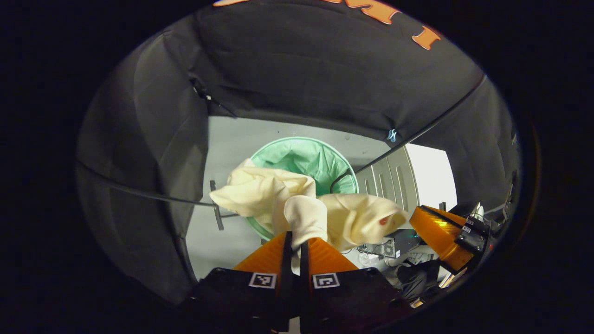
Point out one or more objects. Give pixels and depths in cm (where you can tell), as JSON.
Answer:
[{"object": "cream-coloured garment", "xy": [278, 195]}, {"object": "green liner", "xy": [320, 160]}, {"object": "grey floor", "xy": [222, 139], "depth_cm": 107.2}]

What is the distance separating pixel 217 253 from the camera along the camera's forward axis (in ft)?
2.457

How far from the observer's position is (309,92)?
818 millimetres

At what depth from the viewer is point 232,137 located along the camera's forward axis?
1.089m

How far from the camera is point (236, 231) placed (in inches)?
32.75

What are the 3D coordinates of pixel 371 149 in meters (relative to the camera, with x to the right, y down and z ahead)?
(0.721, -0.214, 1.297)

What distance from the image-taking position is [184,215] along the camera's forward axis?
732mm

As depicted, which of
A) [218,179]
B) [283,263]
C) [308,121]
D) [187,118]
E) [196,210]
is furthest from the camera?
[308,121]

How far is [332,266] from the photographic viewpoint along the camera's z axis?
8.5 centimetres

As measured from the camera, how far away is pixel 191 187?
0.846 meters

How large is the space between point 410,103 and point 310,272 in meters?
1.203

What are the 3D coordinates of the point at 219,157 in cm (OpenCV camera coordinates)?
(-60.0, -10.6, 103.1)

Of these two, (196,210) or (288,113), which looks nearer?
(196,210)

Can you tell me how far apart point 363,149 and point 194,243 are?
1671mm

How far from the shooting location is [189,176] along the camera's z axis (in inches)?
32.00

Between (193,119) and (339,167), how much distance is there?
94.4 cm

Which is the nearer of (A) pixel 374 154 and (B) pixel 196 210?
(B) pixel 196 210

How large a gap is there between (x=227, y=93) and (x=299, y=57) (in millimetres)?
571
